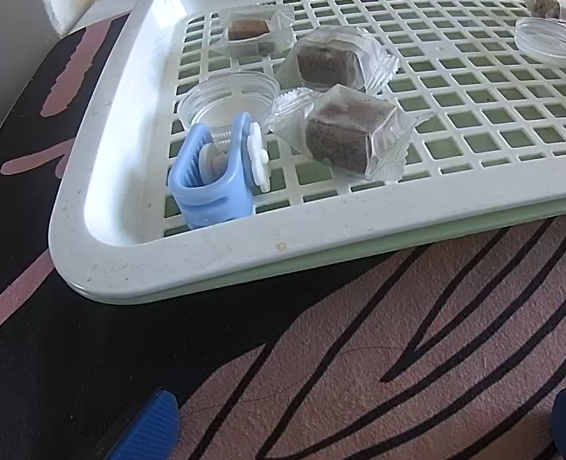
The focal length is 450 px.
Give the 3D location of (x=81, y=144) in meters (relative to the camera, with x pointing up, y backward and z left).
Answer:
(0.031, -0.145, 0.072)

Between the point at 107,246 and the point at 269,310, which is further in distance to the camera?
the point at 269,310

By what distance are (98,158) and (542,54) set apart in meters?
0.209

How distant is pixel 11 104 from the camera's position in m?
0.395

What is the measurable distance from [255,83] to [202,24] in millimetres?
106

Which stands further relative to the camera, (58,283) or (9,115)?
(9,115)

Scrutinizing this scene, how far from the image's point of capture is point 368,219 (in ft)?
0.329

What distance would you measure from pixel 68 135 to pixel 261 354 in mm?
168

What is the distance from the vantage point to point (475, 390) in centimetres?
10.5

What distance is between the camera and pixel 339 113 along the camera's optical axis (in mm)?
140

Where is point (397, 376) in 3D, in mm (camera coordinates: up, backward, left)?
(-40, -112, -30)

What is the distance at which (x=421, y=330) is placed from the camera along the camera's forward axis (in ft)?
0.394

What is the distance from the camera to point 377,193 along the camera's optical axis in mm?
104

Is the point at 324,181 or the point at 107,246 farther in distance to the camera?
the point at 324,181

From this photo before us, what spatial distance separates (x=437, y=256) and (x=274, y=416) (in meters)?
0.071

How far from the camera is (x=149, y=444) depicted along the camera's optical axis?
95 mm

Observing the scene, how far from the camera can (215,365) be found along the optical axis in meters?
0.123

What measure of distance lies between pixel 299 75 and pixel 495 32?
0.414ft

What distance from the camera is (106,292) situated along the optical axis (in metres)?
0.101

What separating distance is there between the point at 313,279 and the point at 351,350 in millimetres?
27

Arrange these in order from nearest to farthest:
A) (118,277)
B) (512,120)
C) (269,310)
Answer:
(118,277), (269,310), (512,120)

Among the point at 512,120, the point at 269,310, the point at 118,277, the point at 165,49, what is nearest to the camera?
the point at 118,277

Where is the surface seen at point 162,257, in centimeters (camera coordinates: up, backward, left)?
(-0.6, -10.4, 2.9)
